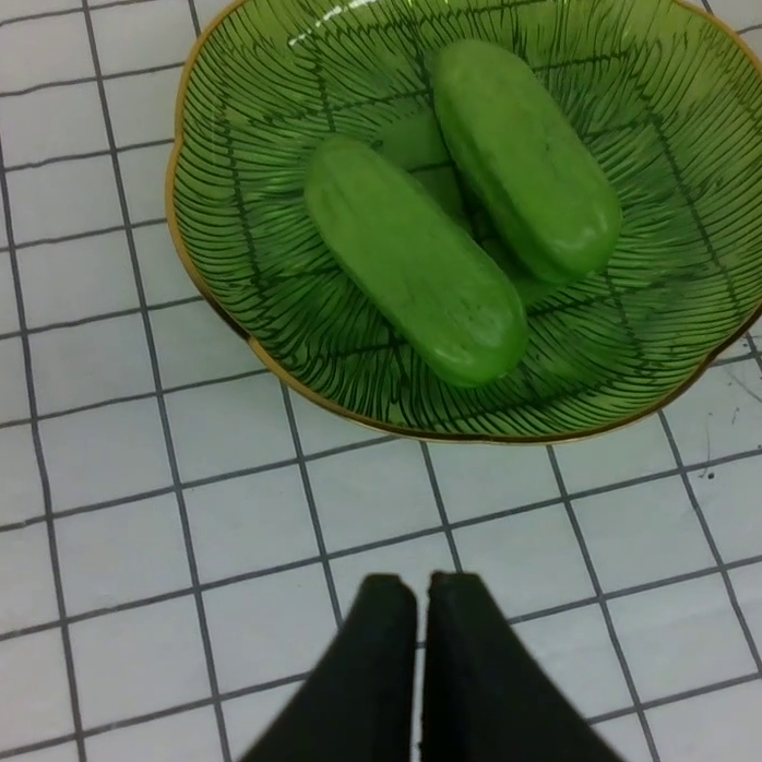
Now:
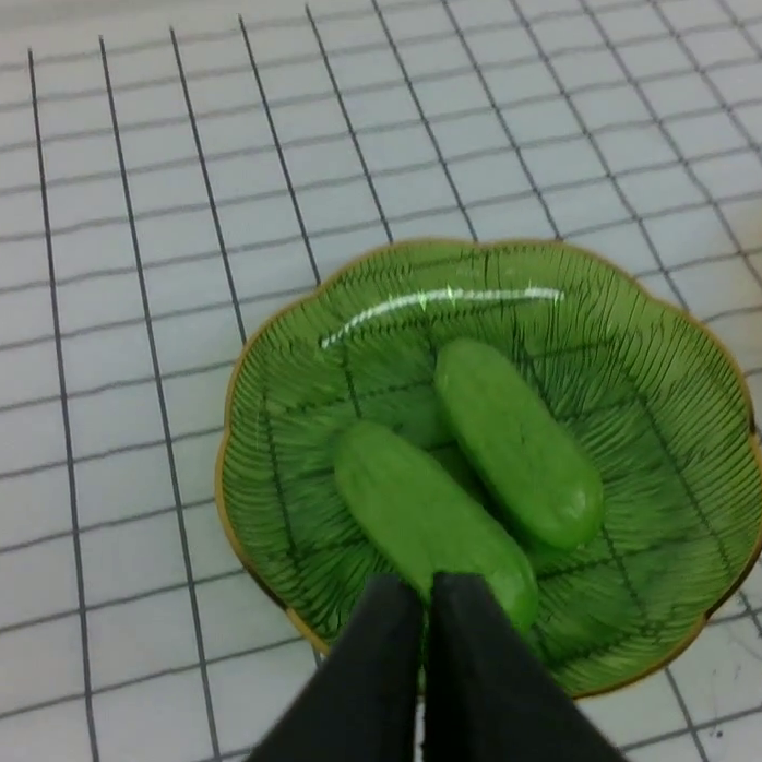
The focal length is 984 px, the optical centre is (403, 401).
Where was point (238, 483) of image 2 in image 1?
[194, 201]
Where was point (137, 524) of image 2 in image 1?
[80, 242]
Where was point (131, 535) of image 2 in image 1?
[76, 254]
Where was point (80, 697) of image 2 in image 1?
[25, 422]
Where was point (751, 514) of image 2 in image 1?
out of view
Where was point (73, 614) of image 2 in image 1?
[14, 336]
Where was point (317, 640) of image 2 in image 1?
[283, 371]
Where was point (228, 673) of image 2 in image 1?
[187, 402]
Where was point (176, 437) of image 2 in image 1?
[121, 147]
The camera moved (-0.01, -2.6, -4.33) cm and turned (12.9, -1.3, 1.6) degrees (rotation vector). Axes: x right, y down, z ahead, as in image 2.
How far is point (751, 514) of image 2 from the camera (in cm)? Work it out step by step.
Same point in image 1: out of view, so can't triangulate
Depth by eye ≈ 42.8 cm
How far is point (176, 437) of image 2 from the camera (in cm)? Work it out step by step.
Same point in image 1: (121, 147)
Lens distortion: small
Corrected for the turn = (121, 147) rotated by (-12.9, 1.3, -1.6) degrees = (150, 382)
Shift in y = 382 − 437 = -55 px
Pixels from centre = 382 − 401 = -19 px
Depth = (focal length × move down − pixels from centre × move ahead) / shift = (984 × (-2.6) − (-19) × (-4.33)) / (-55) = (-2558.4 − 82.27) / (-55) = -2640.67 / (-55) = 48.0 cm
